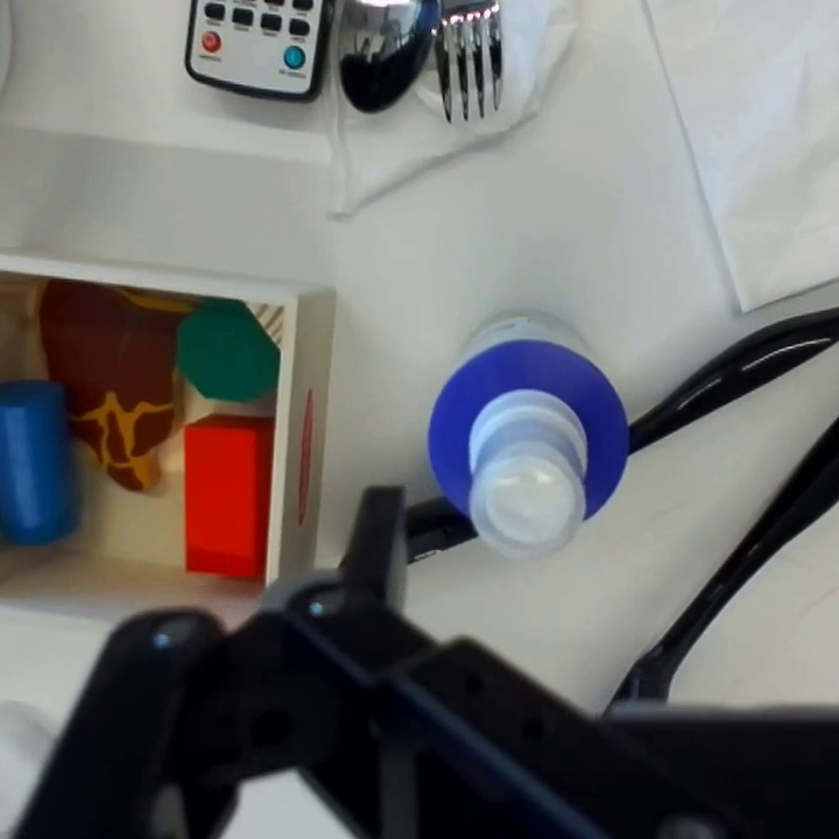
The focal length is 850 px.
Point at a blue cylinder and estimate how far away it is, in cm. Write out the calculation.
Pixel: (29, 463)
Opposite edges: (18, 380), (42, 546)
Size in the image = √((42 - 18)² + (546 - 380)²) = 168 px
True size ≈ 6.7 cm
Distance from the camera = focal length × true size / size in the image = 850 × 6.7 / 168 = 33.9 cm
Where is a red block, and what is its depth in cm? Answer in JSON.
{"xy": [227, 495], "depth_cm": 33.4}
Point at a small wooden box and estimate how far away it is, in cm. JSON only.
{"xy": [315, 350], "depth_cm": 32.7}
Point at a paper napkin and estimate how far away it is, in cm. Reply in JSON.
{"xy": [838, 153], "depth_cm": 33.0}
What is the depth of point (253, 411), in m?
0.355
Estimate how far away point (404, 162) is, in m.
0.336
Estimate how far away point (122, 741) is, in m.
0.089
